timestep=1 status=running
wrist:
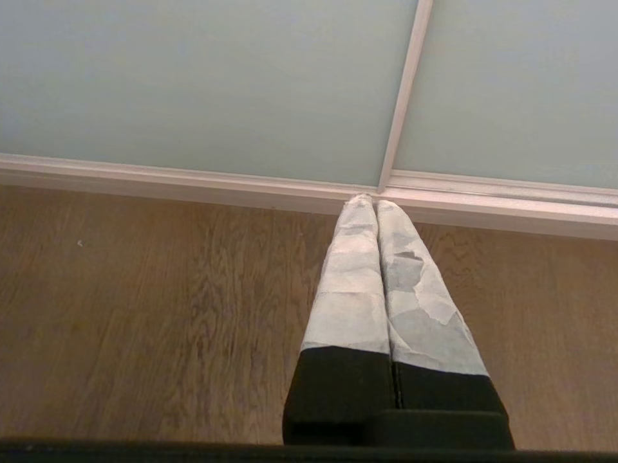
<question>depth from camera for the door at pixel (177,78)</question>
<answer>0.547 m</answer>
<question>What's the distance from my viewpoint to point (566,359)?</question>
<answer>0.660 m</answer>
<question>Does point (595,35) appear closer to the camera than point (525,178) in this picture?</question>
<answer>Yep</answer>
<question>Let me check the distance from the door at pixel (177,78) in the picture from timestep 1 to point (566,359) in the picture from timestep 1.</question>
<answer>0.736 m</answer>
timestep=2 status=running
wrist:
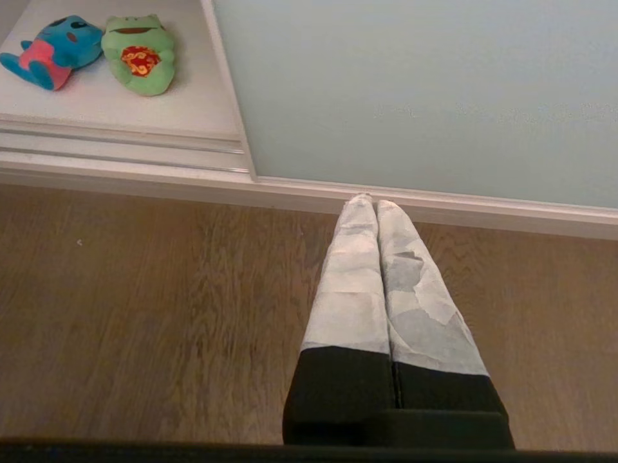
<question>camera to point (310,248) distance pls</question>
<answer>0.752 m</answer>
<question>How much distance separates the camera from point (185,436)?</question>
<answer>0.625 m</answer>
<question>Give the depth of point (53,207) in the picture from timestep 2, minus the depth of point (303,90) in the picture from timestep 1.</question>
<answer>0.262 m</answer>
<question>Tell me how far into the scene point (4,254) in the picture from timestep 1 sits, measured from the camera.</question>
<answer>0.762 m</answer>
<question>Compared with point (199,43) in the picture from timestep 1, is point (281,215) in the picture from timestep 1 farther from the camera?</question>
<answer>Yep</answer>
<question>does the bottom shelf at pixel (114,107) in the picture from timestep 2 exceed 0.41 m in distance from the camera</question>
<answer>Yep</answer>
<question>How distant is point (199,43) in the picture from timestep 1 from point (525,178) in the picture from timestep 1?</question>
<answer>0.530 m</answer>
